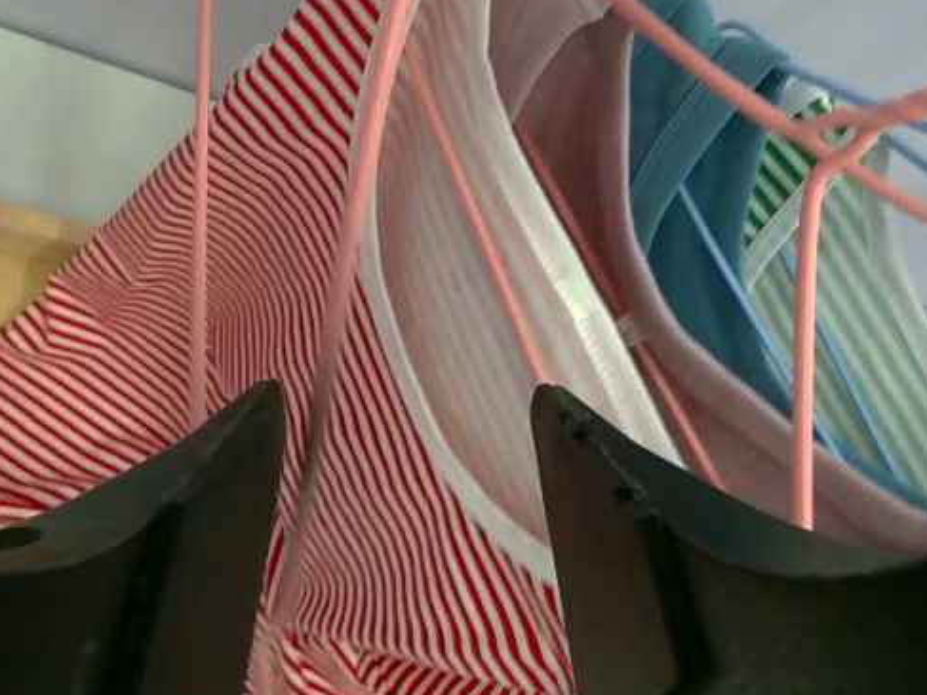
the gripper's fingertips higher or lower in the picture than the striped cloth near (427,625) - higher
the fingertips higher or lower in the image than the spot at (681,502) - higher
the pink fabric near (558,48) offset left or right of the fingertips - 4.9cm to the right
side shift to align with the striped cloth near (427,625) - 0.3cm to the right
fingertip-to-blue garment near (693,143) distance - 20.5cm
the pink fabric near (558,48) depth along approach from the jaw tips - 15.3cm
